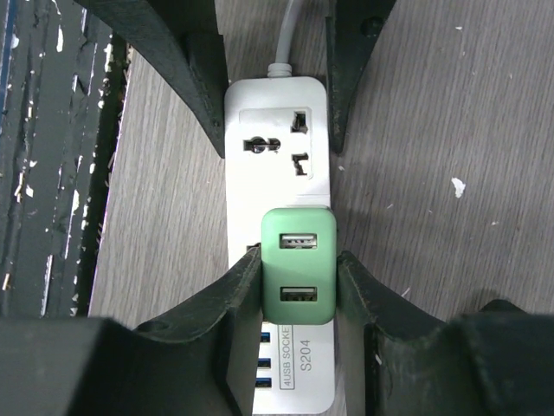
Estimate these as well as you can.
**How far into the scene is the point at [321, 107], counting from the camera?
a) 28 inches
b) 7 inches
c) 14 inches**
b)

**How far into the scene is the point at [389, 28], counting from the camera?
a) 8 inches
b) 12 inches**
a)

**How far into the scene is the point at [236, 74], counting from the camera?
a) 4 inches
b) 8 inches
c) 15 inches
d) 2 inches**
b)

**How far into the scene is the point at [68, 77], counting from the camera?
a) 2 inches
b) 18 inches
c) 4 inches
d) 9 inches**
d)

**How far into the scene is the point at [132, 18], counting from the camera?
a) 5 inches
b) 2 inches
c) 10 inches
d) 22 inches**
a)

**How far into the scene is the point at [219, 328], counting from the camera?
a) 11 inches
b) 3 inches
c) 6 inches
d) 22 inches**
b)

